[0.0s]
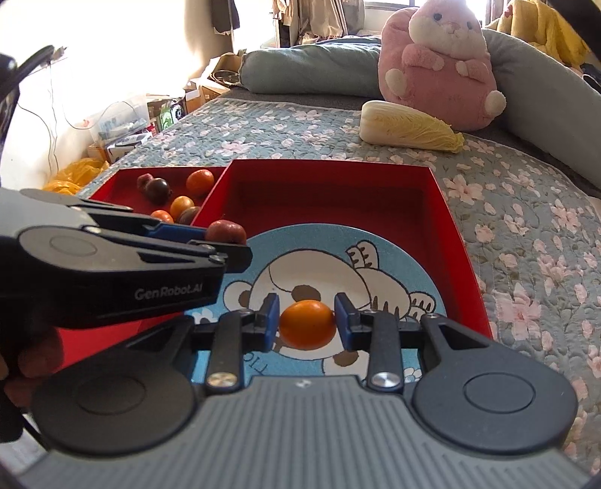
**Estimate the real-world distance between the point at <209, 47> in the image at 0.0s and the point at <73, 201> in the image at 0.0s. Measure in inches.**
about 88.9 inches

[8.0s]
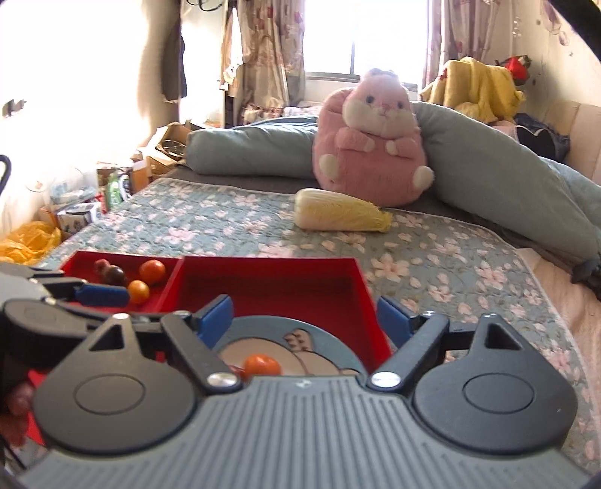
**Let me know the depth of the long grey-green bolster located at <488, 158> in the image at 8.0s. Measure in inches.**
about 24.4 inches

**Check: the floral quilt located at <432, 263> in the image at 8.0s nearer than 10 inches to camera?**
no

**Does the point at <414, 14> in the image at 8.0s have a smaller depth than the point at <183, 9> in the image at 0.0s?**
no

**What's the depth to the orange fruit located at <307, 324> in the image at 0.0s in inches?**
about 4.9 inches

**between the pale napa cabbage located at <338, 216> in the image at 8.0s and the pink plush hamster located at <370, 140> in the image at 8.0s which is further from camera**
the pink plush hamster

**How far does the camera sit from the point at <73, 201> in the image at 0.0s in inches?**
about 5.1 inches

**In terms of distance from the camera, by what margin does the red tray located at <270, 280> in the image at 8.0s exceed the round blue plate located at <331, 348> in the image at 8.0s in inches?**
about 3.6 inches

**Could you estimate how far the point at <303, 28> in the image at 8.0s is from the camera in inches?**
about 76.5 inches

